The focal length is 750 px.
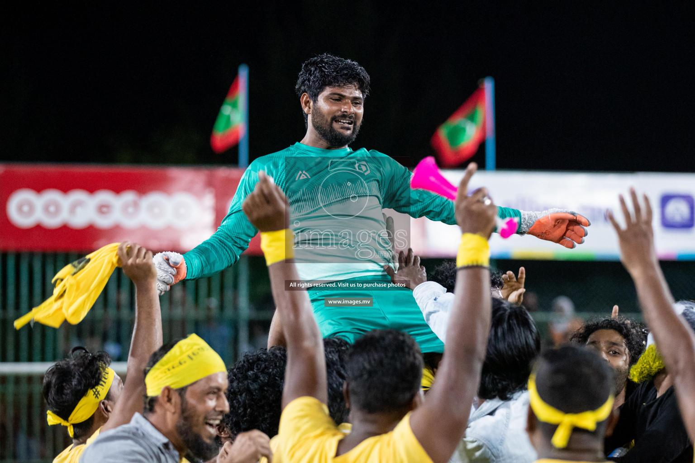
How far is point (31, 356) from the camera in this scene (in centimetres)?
915

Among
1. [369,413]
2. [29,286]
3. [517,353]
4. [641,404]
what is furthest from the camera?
[29,286]

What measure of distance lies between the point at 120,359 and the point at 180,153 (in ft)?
41.6

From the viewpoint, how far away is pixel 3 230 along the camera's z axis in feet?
29.1

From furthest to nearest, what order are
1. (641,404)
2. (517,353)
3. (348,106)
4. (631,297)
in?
(631,297) → (348,106) → (641,404) → (517,353)

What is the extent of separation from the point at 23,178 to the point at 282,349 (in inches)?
254

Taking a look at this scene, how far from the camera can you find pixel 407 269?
3.86 m

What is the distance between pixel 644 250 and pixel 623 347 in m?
1.66

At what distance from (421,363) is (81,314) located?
161cm

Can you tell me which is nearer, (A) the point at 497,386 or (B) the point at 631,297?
(A) the point at 497,386

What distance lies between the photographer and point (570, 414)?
2.19 m

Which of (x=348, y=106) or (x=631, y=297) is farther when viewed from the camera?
(x=631, y=297)

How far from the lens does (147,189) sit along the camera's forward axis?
9211 mm

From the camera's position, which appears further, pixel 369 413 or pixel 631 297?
pixel 631 297

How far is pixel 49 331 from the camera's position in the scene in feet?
30.2

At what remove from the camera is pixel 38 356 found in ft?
29.9

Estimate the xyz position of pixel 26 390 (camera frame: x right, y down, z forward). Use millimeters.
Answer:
(-3896, 1933, 9055)

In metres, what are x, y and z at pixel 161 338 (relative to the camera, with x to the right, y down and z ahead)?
(-0.84, 0.48, 3.38)

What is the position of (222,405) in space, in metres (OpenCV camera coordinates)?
(-0.50, 0.70, 3.02)

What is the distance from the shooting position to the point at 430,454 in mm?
2127

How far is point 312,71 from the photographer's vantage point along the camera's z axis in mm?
4262

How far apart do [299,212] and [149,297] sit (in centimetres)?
108

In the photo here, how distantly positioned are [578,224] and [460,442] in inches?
66.0
